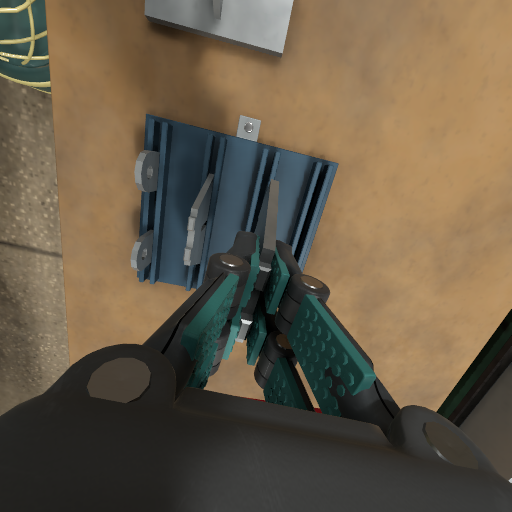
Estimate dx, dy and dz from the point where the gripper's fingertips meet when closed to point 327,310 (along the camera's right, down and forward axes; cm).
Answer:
(2.5, 0.0, -5.2)

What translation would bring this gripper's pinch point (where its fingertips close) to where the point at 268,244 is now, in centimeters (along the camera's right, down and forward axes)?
(0.8, -2.3, -1.7)

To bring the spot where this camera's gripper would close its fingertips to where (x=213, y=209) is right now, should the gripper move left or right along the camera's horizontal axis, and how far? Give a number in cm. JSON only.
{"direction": "left", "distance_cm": 4.7}

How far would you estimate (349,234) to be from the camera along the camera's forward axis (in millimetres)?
306

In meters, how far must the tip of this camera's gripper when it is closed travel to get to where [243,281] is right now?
0.045

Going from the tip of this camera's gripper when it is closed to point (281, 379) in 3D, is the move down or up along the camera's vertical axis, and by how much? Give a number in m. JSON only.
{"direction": "down", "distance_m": 0.028}

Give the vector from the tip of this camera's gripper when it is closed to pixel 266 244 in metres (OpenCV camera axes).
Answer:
(0.007, -0.023, -0.017)

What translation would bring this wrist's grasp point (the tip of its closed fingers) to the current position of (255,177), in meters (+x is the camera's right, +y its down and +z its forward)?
(0.001, -0.110, 0.147)

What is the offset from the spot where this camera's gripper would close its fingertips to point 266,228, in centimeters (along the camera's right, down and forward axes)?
(0.7, -3.2, -0.8)

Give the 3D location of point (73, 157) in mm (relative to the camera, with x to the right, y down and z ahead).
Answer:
(-209, -113, 267)

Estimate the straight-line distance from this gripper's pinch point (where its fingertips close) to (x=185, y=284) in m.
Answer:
0.219

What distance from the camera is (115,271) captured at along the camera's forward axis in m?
0.319

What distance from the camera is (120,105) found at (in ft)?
0.819

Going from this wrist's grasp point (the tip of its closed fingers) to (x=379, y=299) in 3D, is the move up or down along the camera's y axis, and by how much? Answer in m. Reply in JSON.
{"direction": "down", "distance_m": 0.046}

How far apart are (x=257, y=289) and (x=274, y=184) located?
8.3 cm

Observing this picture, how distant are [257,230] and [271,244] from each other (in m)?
0.048

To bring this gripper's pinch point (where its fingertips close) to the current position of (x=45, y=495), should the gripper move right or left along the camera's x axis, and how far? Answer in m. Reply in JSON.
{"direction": "left", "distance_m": 0.017}

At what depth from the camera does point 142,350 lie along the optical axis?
0.040 meters

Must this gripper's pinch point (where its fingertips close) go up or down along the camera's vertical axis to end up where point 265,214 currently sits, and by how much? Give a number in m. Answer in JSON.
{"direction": "up", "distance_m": 0.042}
